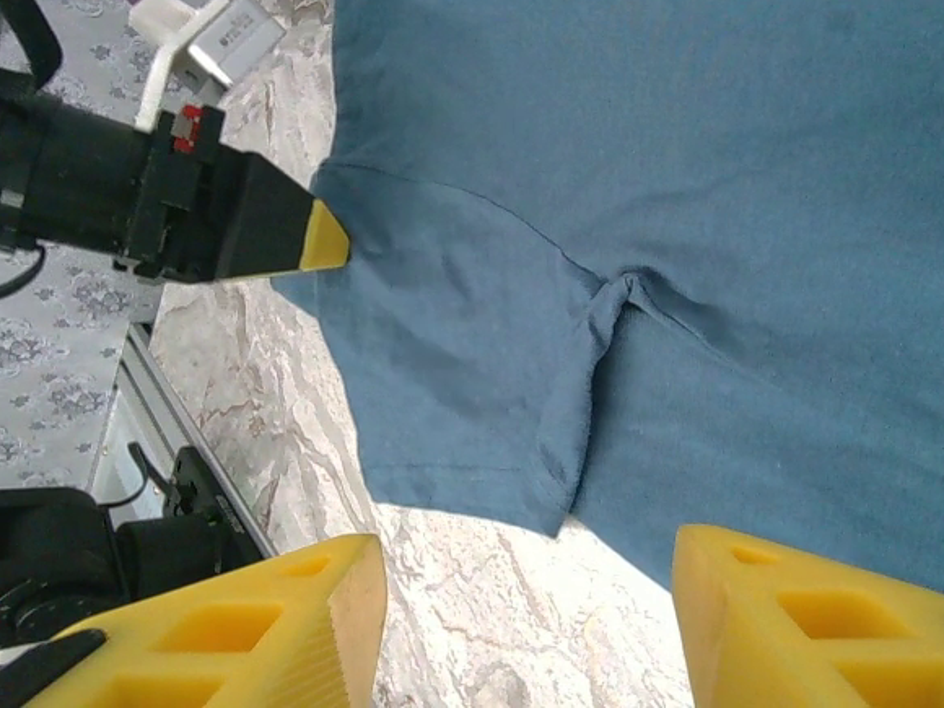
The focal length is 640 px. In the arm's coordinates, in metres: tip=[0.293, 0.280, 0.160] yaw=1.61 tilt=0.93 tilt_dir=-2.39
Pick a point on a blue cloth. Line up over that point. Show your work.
Blue cloth: at (699, 235)
Where the gripper would land: (830, 496)
Gap right in the image ≈ -0.033 m
Gap up in the image ≈ 0.093 m
Image right, in the arm's axes = (cos(yaw), sin(yaw)) = (cos(1.61), sin(1.61)) = (-0.039, 0.999)
Image up, in the arm's axes = (-sin(yaw), cos(yaw)) = (-0.999, -0.039)
Move = gap right * image right + gap up * image up = -0.033 * (-0.039, 0.999) + 0.093 * (-0.999, -0.039) = (-0.092, -0.037) m
Target = tip + move = (0.293, 0.280) + (-0.092, -0.037) = (0.201, 0.243) m
Length of the move = sqrt((-0.092)^2 + (-0.037)^2) = 0.099 m
Lined up before moving (within 0.02 m)? 0.099 >= 0.02, so no
